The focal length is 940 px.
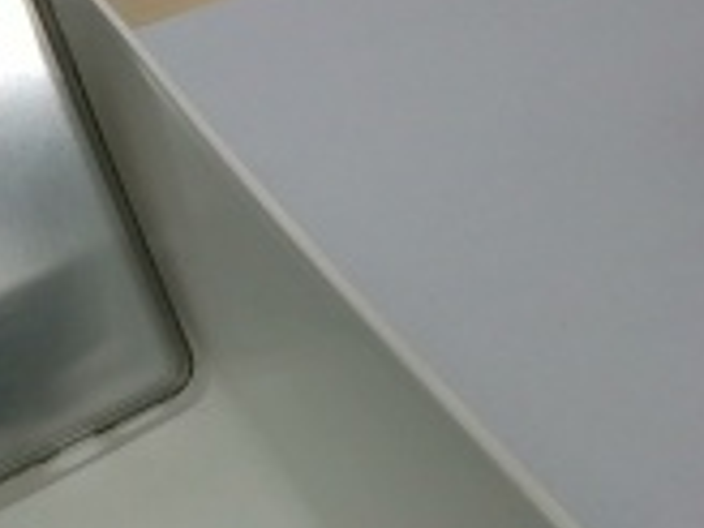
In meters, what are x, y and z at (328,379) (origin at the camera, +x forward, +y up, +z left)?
(0.191, -0.023, 0.005)

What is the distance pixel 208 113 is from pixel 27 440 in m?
0.170

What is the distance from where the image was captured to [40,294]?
0.821 ft

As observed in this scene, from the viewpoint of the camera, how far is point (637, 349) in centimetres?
28.9

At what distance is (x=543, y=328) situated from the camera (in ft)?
0.963

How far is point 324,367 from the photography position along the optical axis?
190 mm

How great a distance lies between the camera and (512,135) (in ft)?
1.204

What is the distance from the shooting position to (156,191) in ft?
0.803

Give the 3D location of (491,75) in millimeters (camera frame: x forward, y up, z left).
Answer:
(397, 80, -58)

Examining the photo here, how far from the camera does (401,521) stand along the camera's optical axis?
188mm

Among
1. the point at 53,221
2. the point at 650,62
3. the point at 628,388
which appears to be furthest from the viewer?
the point at 650,62

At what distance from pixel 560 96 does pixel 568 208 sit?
70 mm

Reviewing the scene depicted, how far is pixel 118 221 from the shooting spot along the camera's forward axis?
0.260m

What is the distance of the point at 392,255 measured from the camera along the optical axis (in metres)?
0.316

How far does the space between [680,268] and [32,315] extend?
20.5 centimetres

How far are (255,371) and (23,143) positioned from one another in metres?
0.091

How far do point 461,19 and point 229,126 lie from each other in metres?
0.130

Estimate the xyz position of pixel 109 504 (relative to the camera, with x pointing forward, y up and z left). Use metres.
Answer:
(0.243, -0.063, 0.064)

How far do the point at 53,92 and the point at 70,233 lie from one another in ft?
0.131

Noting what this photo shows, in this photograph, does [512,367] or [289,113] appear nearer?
[512,367]

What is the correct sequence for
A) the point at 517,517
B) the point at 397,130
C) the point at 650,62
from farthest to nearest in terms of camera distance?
the point at 650,62, the point at 397,130, the point at 517,517

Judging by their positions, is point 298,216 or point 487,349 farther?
point 298,216
